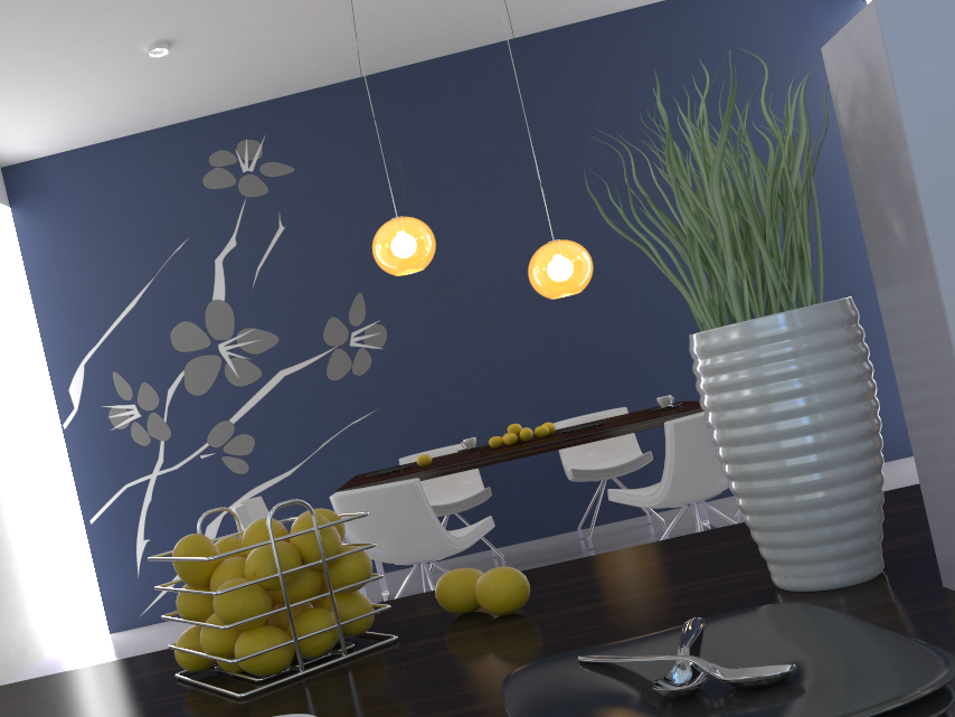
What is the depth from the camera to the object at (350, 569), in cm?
107.1
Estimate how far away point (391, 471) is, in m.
5.545
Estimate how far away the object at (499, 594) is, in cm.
106.2
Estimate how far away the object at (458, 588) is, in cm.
111.3
